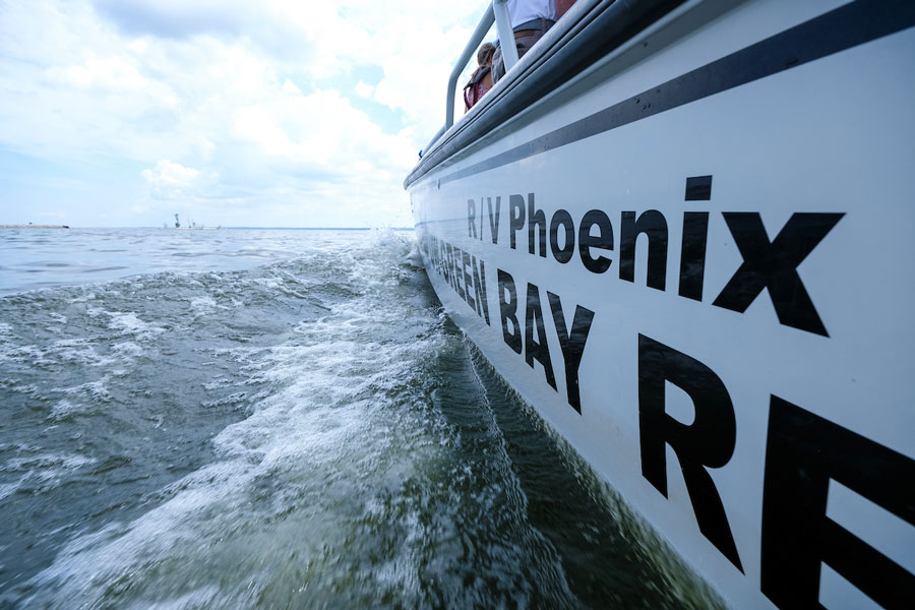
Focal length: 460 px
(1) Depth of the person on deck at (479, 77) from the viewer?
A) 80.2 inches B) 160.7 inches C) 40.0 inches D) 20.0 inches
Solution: B
